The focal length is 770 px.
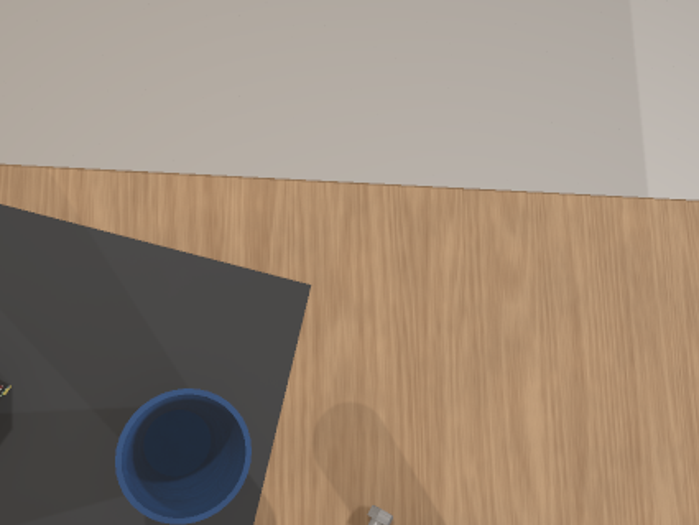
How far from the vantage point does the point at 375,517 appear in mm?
531

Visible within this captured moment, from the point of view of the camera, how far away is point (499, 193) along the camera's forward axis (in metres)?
0.61

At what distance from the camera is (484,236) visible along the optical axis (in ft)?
1.97

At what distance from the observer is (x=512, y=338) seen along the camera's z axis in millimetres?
592

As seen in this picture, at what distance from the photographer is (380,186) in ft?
1.92

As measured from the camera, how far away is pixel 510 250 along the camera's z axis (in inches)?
23.78

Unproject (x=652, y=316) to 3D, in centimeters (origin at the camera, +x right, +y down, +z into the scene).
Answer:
(25.3, 4.6, 62.7)

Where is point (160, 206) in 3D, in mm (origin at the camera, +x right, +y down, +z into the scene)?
(-130, -39, 543)

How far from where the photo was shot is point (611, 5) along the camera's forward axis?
155.9 centimetres

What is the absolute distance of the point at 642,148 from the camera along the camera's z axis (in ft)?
4.99

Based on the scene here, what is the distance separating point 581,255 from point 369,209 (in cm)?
18.3
